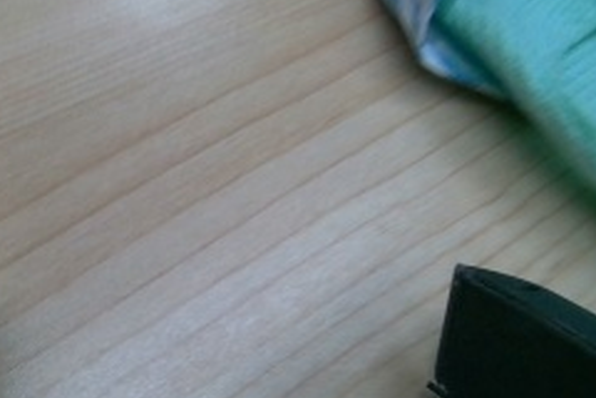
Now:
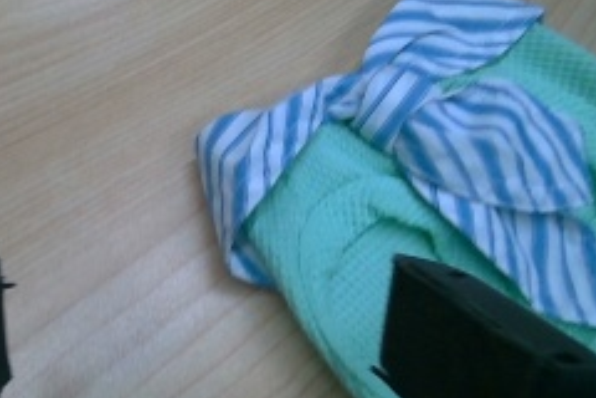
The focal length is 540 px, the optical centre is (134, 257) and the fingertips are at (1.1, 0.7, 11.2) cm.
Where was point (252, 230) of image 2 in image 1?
[450, 11]
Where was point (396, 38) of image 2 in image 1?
out of view
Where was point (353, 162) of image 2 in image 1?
out of view
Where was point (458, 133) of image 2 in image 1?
out of view
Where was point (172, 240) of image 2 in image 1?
[332, 47]
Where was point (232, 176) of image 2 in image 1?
out of view
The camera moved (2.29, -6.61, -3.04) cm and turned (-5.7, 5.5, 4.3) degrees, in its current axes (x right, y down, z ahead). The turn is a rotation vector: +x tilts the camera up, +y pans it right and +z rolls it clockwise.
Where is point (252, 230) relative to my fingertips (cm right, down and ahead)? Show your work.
Match in image 1: (450, 11)
Lens distortion: small
Corrected for the turn = (450, 11) rotated by (5.7, -5.5, -4.3) degrees = (377, -65)
Disparity in y = -65 - 230 = -295 px
Pixels from centre = -65 - 257 = -322 px
Depth = (focal length * move down - pixels from centre * move ahead) / disparity = (540 * (-6.61) - (-322) * (-3.04)) / (-295) = (-3569.4 - 978.88) / (-295) = -4548.28 / (-295) = 15.4 cm
Right of the camera = (x - centre x) * depth / focal length = (252 - 134) * 15.4 / 540 = 3.4 cm
Down from the camera = (y - centre y) * depth / focal length = (230 - 257) * 15.4 / 540 = -0.8 cm
From the fingertips = (right, down, depth) - fingertips = (3.4, -0.8, 15.4) - (1.1, 0.7, 11.2) = (2.3, -1.5, 4.2) cm
Would the fingertips close on that exact spot? no
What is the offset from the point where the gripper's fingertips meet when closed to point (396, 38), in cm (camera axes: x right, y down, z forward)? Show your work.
Match in image 1: out of view, so can't triangulate
Depth by eye ~ 17.8 cm
Right of the camera = (x - centre x) * depth / focal length = (396 - 134) * 17.8 / 540 = 8.6 cm
Down from the camera = (y - centre y) * depth / focal length = (38 - 257) * 17.8 / 540 = -7.2 cm
From the fingertips = (right, down, depth) - fingertips = (8.6, -7.2, 17.8) - (1.1, 0.7, 11.2) = (7.5, -7.9, 6.6) cm
Would the fingertips close on that exact spot? no
